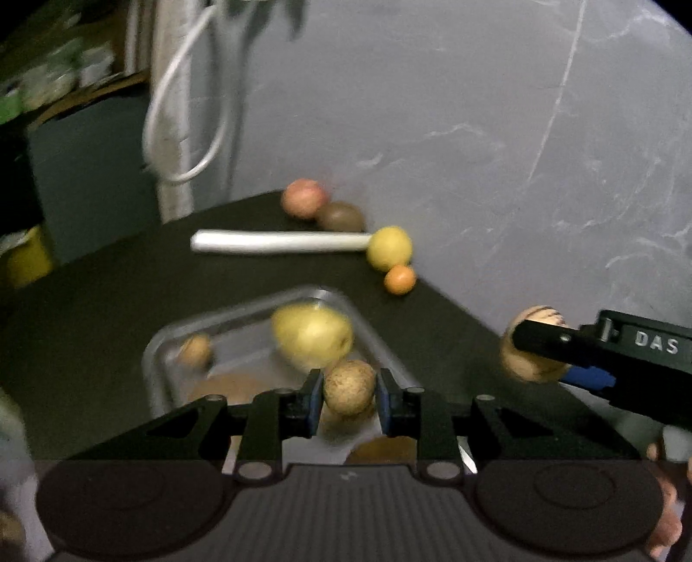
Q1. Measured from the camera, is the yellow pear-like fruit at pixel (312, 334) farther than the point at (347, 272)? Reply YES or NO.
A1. NO.

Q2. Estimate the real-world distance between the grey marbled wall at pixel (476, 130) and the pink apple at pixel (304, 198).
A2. About 10 in.

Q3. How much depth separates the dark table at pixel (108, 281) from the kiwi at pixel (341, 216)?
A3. About 4 in.

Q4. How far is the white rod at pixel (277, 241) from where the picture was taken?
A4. About 15 in.

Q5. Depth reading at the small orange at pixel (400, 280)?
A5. About 14 in.

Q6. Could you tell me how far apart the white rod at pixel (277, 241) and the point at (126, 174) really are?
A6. About 31 in.

